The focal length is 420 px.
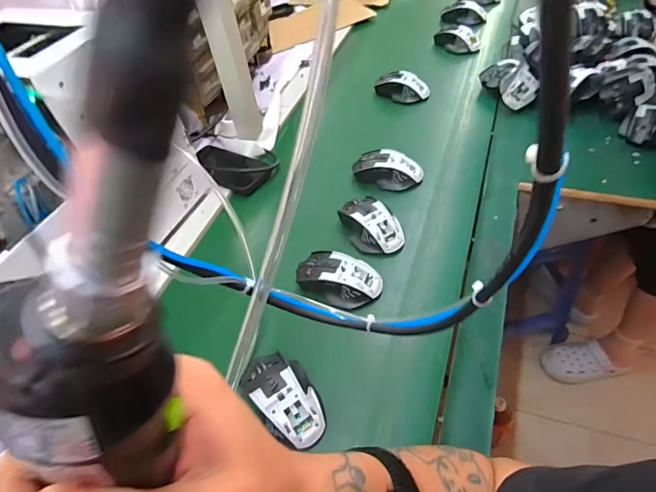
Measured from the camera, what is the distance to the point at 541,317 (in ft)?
4.362

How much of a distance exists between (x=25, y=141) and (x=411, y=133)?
0.759m

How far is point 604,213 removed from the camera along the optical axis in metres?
0.670

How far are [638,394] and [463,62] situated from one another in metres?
1.062

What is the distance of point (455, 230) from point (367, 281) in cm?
16.8

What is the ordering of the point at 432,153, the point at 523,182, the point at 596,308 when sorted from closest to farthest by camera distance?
1. the point at 523,182
2. the point at 432,153
3. the point at 596,308

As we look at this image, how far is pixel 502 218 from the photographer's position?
63.0 centimetres

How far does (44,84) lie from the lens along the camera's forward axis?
45.7 cm

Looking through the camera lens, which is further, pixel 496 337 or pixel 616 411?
pixel 616 411

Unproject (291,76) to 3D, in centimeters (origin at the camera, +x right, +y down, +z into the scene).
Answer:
(-8.1, -38.7, 101.4)

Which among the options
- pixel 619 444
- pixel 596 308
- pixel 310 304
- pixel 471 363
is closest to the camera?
pixel 310 304

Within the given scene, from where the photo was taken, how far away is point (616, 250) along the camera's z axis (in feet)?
3.741

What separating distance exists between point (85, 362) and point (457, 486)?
10.09 inches

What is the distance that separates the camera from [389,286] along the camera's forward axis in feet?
1.943

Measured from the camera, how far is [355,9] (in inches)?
48.51

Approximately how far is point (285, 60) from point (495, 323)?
2.794 feet

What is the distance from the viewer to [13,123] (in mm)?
180

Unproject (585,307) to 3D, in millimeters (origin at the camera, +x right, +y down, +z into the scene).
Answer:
(807, 195, 1286)

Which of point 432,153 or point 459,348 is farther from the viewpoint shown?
point 432,153

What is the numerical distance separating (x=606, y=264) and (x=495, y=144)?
692 millimetres

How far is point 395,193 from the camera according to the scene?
0.716m

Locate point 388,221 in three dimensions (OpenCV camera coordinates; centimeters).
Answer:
(9.1, -3.4, 62.4)

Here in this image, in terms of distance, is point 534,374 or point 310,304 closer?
point 310,304
